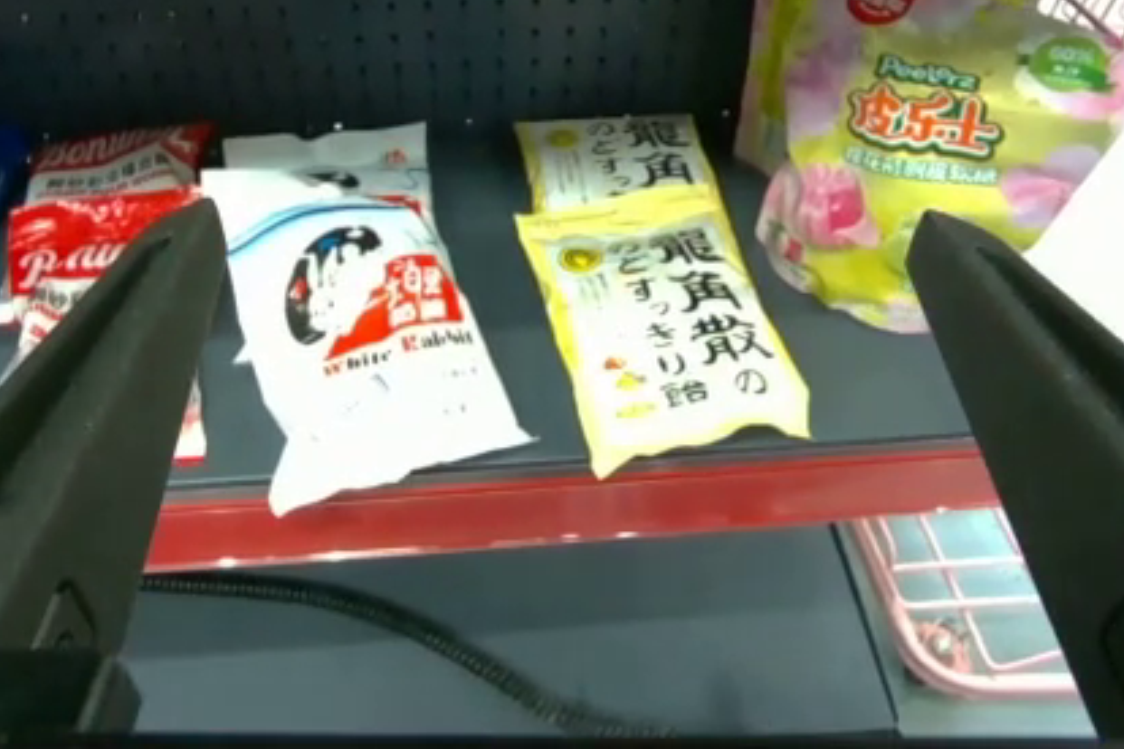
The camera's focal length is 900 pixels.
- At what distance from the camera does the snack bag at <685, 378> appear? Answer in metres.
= 0.481
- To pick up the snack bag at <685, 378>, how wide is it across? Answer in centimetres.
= 11.8
